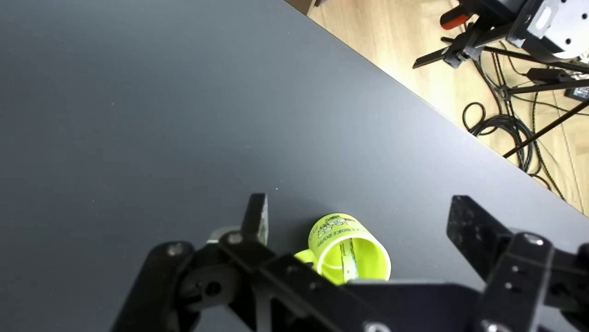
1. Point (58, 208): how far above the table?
0.0 centimetres.
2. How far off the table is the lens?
46.0 centimetres.
